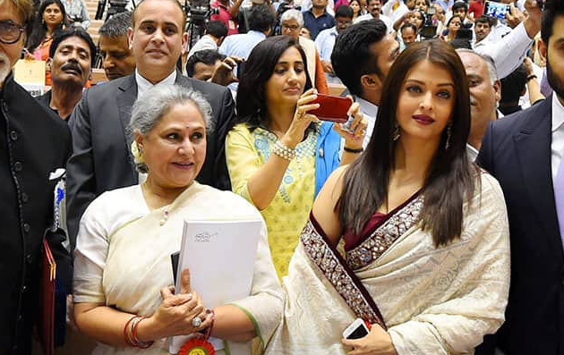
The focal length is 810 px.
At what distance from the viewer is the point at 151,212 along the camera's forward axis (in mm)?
1999

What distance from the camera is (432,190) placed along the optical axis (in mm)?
1913

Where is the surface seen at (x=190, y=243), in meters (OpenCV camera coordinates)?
(-0.20, 0.15, 1.80)

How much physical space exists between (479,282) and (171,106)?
85cm

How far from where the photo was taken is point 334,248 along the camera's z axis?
1.96 m

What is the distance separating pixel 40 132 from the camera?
1.94 metres

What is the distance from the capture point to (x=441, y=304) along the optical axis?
6.16ft

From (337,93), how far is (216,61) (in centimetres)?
91

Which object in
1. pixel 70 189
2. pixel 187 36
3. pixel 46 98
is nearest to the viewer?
pixel 70 189

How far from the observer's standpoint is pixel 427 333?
1837 millimetres

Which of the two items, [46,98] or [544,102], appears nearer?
[544,102]

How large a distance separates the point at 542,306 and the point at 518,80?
7.38ft

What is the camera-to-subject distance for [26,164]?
6.14ft

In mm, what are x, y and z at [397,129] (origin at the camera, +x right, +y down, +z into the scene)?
(286, -120, 2025)

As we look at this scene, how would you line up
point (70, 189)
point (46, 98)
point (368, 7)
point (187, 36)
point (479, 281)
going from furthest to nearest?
1. point (368, 7)
2. point (187, 36)
3. point (46, 98)
4. point (70, 189)
5. point (479, 281)

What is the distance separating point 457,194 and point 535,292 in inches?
11.3

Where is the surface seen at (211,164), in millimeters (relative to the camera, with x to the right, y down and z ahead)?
(-213, -38, 2460)

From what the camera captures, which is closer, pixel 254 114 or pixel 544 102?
pixel 544 102

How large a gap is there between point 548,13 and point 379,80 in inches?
37.7

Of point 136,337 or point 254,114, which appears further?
point 254,114

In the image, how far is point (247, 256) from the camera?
1.91 meters

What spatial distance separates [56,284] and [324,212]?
2.23 ft

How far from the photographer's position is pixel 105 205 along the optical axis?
202 centimetres
